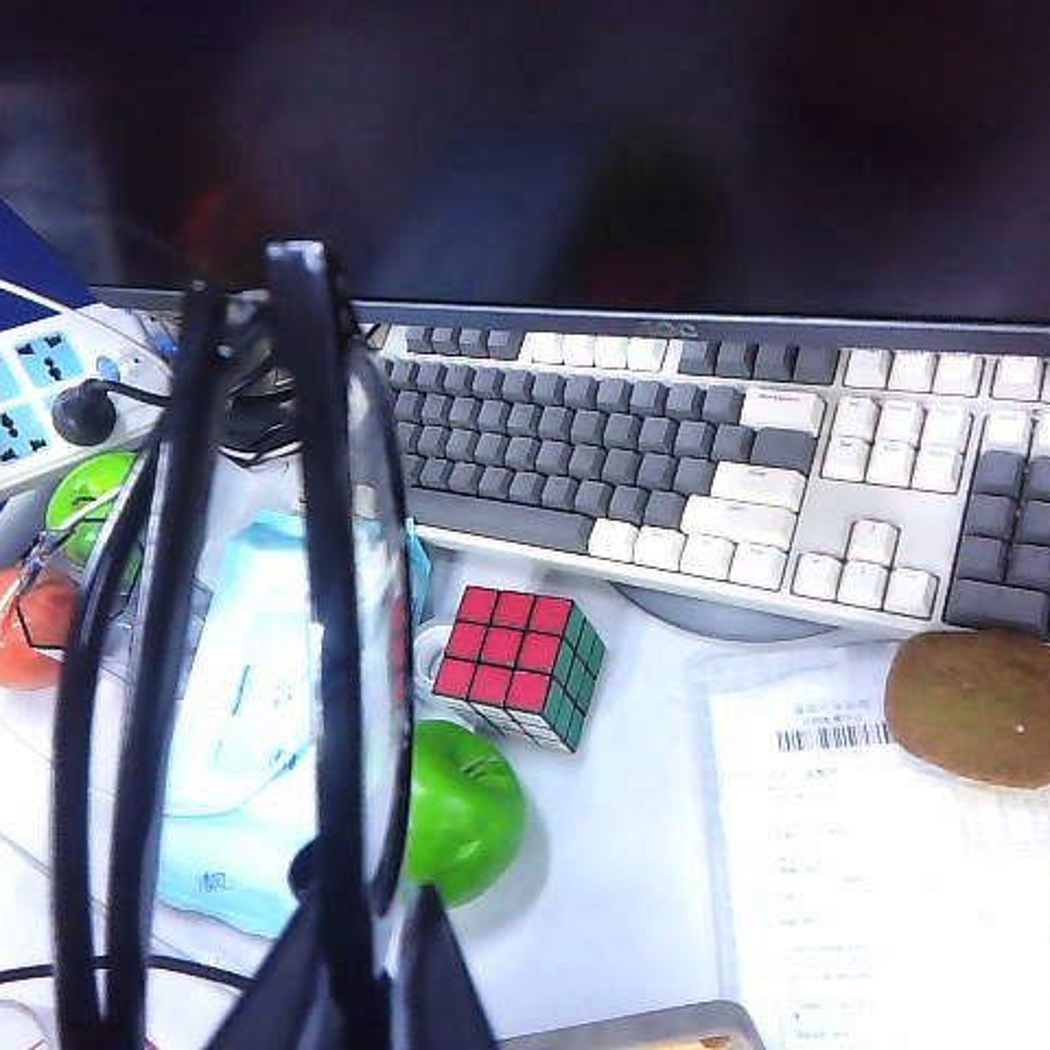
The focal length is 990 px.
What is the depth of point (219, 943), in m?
0.51
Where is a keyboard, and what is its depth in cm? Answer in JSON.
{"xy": [795, 469], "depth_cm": 46.3}
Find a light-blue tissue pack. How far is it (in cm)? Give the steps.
Position in the image: (241, 777)
Edge pixels: (228, 922), (272, 513)
Span in pixels = sqrt((272 - 228)^2 + (922 - 513)^2) = 411 px
Actual span ≈ 22.4 cm
Depth = focal length * actual span / span in pixels = 990 * 22.4 / 411 = 54.0 cm
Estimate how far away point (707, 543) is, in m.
0.47
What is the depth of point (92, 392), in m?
0.64
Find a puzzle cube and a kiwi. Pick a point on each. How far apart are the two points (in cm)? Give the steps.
Puzzle cube: pixel (523, 655), depth ≈ 45.8 cm
Kiwi: pixel (989, 705), depth ≈ 36.7 cm
Difference in the image plane ≈ 16.6 cm
Depth difference = 45.8 - 36.7 = 9.1 cm
Distance = sqrt(difference in the image plane^2 + depth difference^2) = sqrt(16.6^2 + 9.1^2) = 18.9 cm
